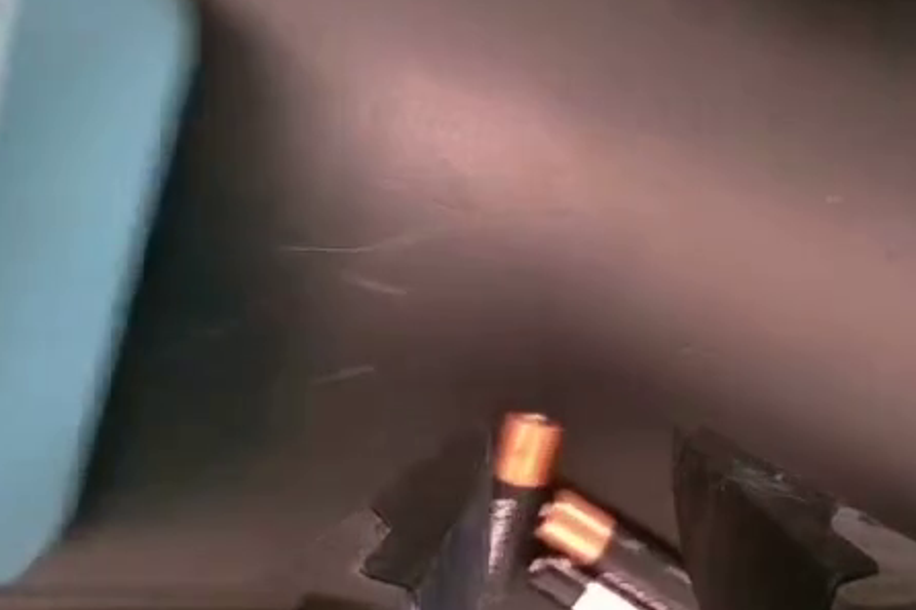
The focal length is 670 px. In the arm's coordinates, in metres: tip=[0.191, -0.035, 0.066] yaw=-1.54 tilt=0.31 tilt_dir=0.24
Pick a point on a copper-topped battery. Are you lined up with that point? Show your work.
Copper-topped battery: pixel (530, 434)
Where the gripper would land: (569, 392)
Offset right in the picture ≈ -0.009 m
Offset up in the picture ≈ -0.010 m
Picture right, in the arm's axes = (cos(yaw), sin(yaw)) = (cos(-1.54), sin(-1.54)) = (0.031, -1.000)
Picture up, in the arm's axes = (-sin(yaw), cos(yaw)) = (1.000, 0.031)
Move = offset right × picture right + offset up × picture up = -0.009 × (0.031, -1.000) + (-0.010) × (1.000, 0.031) = (-0.010, 0.009) m
Target = tip + move = (0.191, -0.035) + (-0.010, 0.009) = (0.181, -0.026) m
Length of the move = √((-0.010)² + 0.009²) = 0.013 m
Lined up (within 0.02 m)? 0.013 < 0.02, so yes
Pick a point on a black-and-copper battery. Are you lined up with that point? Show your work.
Black-and-copper battery: pixel (635, 567)
Where the gripper would land: (569, 392)
Offset right in the picture ≈ 0.019 m
Offset up in the picture ≈ -0.048 m
Picture right, in the arm's axes = (cos(yaw), sin(yaw)) = (cos(-1.54), sin(-1.54)) = (0.031, -1.000)
Picture up, in the arm's axes = (-sin(yaw), cos(yaw)) = (1.000, 0.031)
Move = offset right × picture right + offset up × picture up = 0.019 × (0.031, -1.000) + (-0.048) × (1.000, 0.031) = (-0.047, -0.020) m
Target = tip + move = (0.191, -0.035) + (-0.047, -0.020) = (0.144, -0.055) m
Length of the move = √((-0.047)² + (-0.020)²) = 0.051 m
Lined up (within 0.02 m)? 0.051 ≥ 0.02, so no
